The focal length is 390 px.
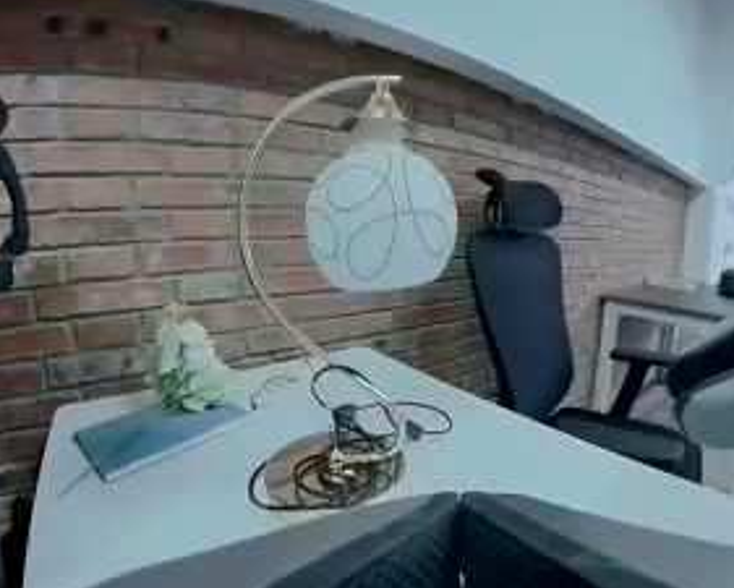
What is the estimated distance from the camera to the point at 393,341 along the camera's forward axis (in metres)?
0.990

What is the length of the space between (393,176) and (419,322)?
765mm

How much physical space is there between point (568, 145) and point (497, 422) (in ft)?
3.986

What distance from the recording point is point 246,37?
0.709m

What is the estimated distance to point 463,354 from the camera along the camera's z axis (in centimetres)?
113.5

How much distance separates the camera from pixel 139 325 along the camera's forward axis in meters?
0.693

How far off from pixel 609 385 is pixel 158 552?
190.7 cm

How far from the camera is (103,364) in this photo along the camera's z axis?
666 mm

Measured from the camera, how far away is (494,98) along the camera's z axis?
1.059m

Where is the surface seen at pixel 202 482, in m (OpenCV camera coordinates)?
(-0.191, 0.206, 0.417)

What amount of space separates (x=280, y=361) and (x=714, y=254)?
2961 mm

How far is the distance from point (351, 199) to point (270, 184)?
551 mm

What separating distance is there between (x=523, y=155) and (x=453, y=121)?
322 millimetres

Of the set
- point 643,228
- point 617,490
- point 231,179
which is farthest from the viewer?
point 643,228

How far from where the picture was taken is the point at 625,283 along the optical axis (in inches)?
67.42

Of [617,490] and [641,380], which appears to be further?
[641,380]

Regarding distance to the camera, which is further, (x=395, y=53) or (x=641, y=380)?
(x=641, y=380)

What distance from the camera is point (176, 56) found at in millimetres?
654

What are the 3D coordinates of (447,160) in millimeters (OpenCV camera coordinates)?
(207, -359, 1006)

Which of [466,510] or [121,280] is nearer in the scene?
[466,510]

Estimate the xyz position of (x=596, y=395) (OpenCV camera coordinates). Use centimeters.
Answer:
(108.9, 50.0, 163.6)

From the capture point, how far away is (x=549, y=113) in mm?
1211

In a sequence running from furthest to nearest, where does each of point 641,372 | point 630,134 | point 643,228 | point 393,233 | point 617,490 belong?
point 643,228 → point 630,134 → point 641,372 → point 617,490 → point 393,233
